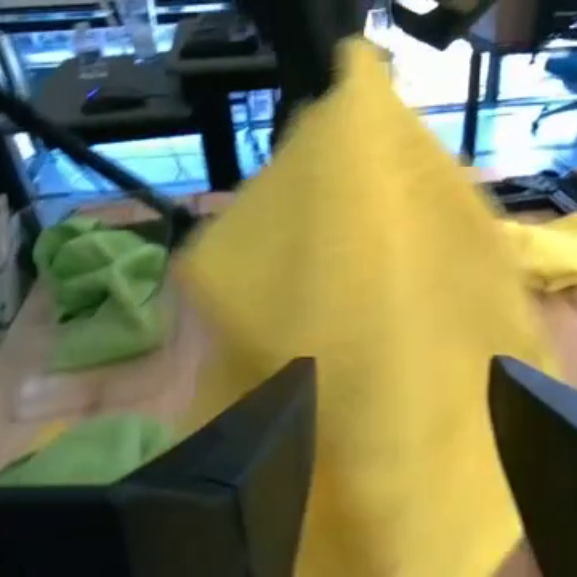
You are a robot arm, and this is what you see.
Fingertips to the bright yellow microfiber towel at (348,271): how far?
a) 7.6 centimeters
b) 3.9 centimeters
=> b
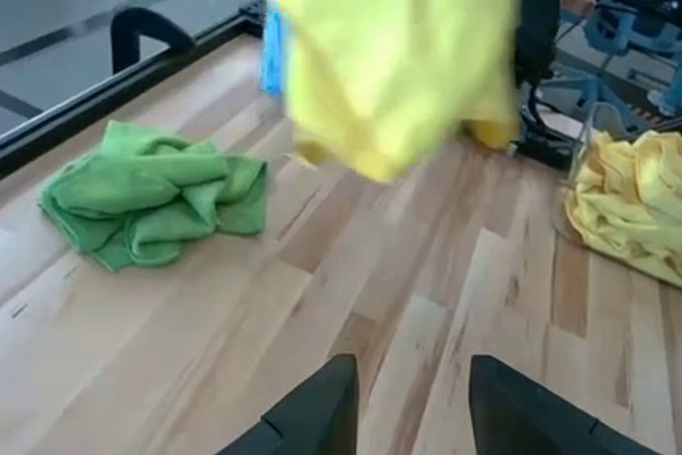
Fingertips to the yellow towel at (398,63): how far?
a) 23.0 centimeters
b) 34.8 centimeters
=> a
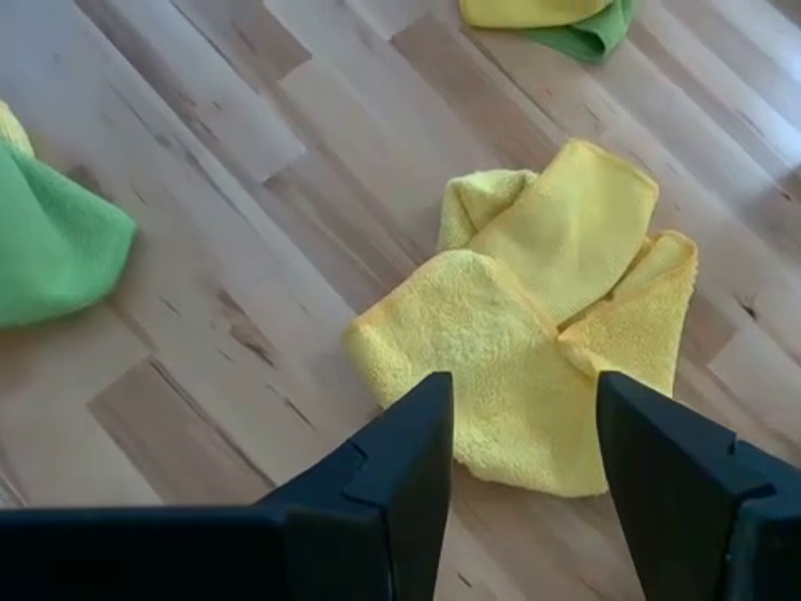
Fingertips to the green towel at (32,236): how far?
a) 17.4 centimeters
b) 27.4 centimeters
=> b
